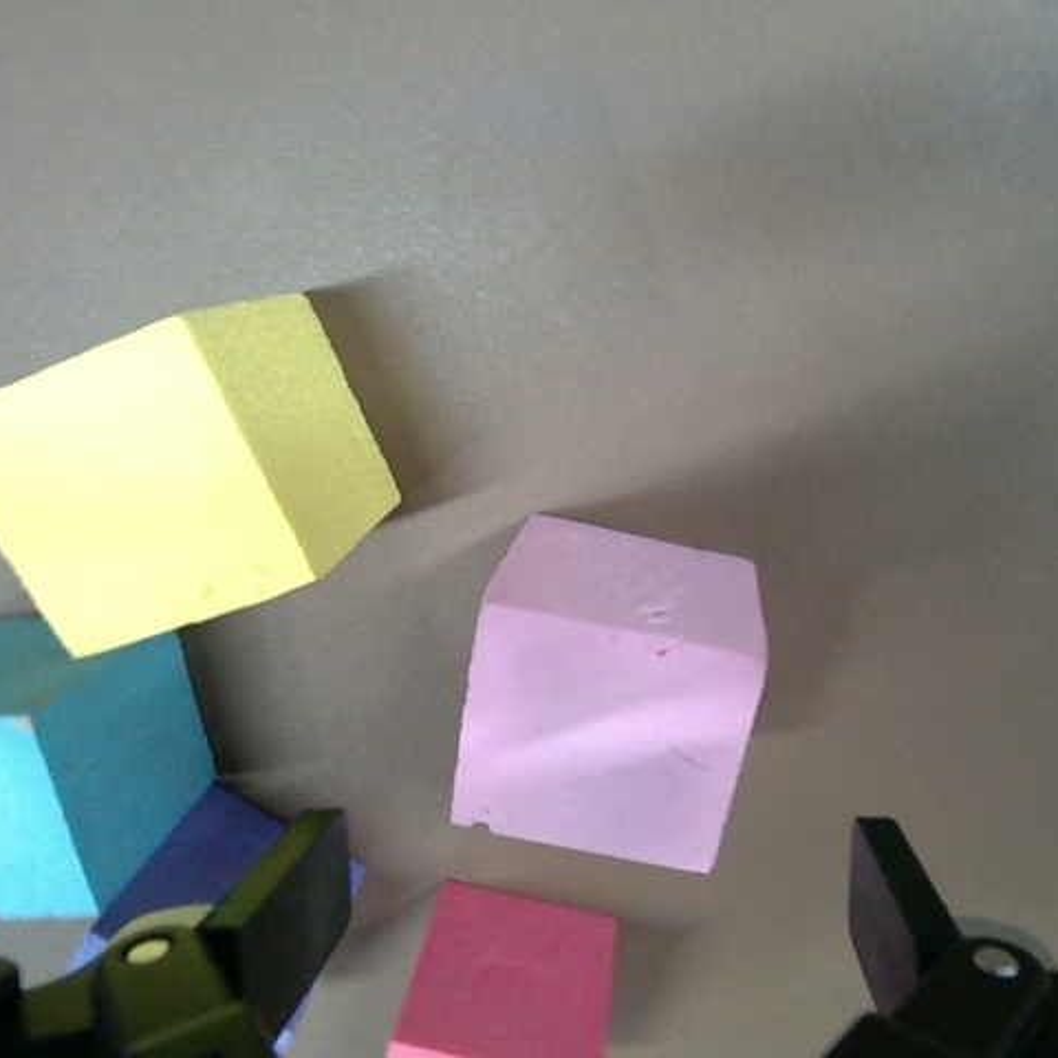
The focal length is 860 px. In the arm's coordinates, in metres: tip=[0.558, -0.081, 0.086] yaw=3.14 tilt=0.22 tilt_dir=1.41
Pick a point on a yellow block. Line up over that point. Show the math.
Yellow block: pixel (170, 479)
Where the gripper would land: (614, 766)
Error right in the image ~ -0.090 m
Error up in the image ~ 0.070 m
Image right, in the arm's axes = (cos(yaw), sin(yaw)) = (cos(3.14), sin(3.14)) = (-1.000, 0.002)
Image up, in the arm's axes = (-sin(yaw), cos(yaw)) = (-0.002, -1.000)
Move = error right * image right + error up * image up = -0.090 * (-1.000, 0.002) + 0.070 * (-0.002, -1.000) = (0.090, -0.070) m
New position = tip + move = (0.558, -0.081) + (0.090, -0.070) = (0.648, -0.151) m
Distance to move = sqrt(0.090**2 + (-0.070)**2) = 0.114 m
Lined up before the move (within 0.02 m)? 0.114 >= 0.02, so no
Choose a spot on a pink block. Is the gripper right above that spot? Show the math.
Pink block: pixel (616, 682)
Where the gripper would land: (614, 766)
Error right in the image ~ 0.001 m
Error up in the image ~ 0.022 m
Image right, in the arm's axes = (cos(yaw), sin(yaw)) = (cos(3.14), sin(3.14)) = (-1.000, 0.002)
Image up, in the arm's axes = (-sin(yaw), cos(yaw)) = (-0.002, -1.000)
Move = error right * image right + error up * image up = 0.001 * (-1.000, 0.002) + 0.022 * (-0.002, -1.000) = (-0.001, -0.022) m
New position = tip + move = (0.558, -0.081) + (-0.001, -0.022) = (0.557, -0.103) m
Distance to move = sqrt((-0.001)**2 + (-0.022)**2) = 0.022 m
Lined up (within 0.02 m)? 0.022 >= 0.02, so no
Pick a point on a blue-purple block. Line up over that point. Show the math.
Blue-purple block: pixel (223, 836)
Where the gripper would land: (614, 766)
Error right in the image ~ -0.125 m
Error up in the image ~ -0.053 m
Image right, in the arm's axes = (cos(yaw), sin(yaw)) = (cos(3.14), sin(3.14)) = (-1.000, 0.002)
Image up, in the arm's axes = (-sin(yaw), cos(yaw)) = (-0.002, -1.000)
Move = error right * image right + error up * image up = -0.125 * (-1.000, 0.002) + (-0.053) * (-0.002, -1.000) = (0.125, 0.053) m
New position = tip + move = (0.558, -0.081) + (0.125, 0.053) = (0.683, -0.028) m
Distance to move = sqrt(0.125**2 + 0.053**2) = 0.136 m
Lined up before the move (within 0.02 m)? 0.136 >= 0.02, so no
